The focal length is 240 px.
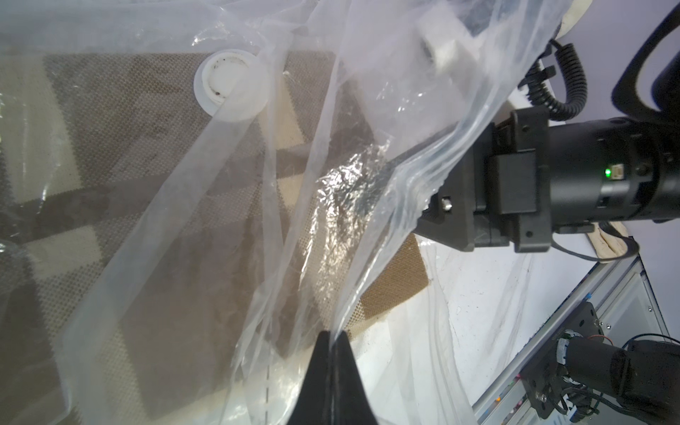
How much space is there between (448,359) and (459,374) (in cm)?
2.6

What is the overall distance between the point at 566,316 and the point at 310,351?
18.05 inches

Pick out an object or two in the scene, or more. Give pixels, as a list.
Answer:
- round white valve cap [232,85]

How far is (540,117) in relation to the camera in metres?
0.12

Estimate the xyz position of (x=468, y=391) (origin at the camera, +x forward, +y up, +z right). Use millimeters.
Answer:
(315, -227, 176)

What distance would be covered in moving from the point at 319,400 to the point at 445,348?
313 mm

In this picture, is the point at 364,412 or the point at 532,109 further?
the point at 532,109

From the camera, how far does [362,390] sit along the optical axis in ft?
0.22

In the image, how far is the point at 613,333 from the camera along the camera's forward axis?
436 mm

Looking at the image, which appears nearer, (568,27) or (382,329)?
(382,329)

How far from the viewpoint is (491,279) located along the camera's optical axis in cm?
35.1

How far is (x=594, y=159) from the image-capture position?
0.12m

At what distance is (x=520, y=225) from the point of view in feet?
0.41

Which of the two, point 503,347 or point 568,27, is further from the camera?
point 568,27

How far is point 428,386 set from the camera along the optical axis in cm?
29.4

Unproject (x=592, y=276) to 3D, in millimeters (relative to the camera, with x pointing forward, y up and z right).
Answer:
(438, -117, 473)

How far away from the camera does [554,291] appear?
0.40 m

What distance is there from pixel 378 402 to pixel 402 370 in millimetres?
43
